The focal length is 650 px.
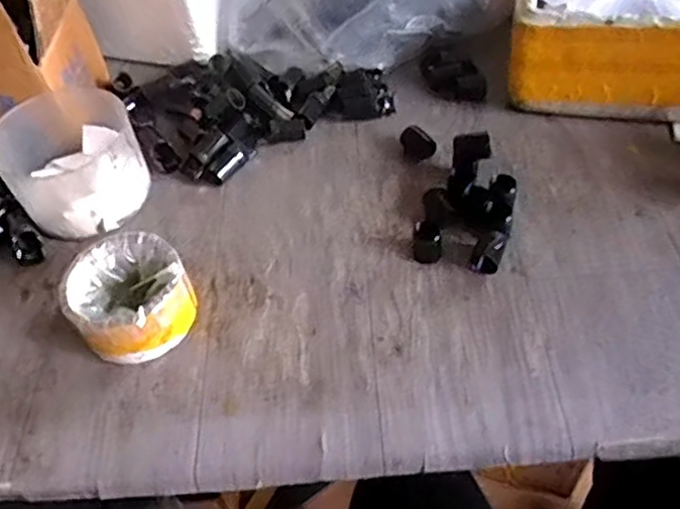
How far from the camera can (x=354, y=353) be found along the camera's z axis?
47.1 centimetres

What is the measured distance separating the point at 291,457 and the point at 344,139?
312mm

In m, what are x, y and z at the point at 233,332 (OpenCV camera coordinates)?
(-0.080, 0.059, 0.493)

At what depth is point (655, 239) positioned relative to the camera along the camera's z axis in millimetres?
509

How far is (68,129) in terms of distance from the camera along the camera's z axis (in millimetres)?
599

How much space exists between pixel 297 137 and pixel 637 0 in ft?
1.096

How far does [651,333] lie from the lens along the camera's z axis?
17.92 inches

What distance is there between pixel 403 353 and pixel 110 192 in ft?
0.955

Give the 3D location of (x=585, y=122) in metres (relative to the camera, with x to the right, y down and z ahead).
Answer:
(0.228, -0.123, 0.594)

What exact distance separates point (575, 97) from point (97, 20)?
19.52 inches

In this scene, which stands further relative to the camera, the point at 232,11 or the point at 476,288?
the point at 232,11

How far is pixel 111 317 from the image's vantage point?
17.69 inches

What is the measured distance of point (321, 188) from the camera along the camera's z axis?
0.576 metres

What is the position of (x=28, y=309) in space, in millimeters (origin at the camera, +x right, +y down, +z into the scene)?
(-246, 44, 520)

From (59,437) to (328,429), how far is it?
186mm

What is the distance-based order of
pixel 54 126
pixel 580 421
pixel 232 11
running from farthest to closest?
1. pixel 232 11
2. pixel 54 126
3. pixel 580 421

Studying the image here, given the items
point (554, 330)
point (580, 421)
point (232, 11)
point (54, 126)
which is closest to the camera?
point (580, 421)

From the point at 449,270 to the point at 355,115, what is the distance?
0.673ft

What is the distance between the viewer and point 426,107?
635mm

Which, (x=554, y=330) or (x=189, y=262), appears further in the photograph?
(x=189, y=262)

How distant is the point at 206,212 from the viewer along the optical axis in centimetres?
57.6

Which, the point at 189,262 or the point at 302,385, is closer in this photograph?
the point at 302,385

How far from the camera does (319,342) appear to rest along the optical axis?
480 millimetres
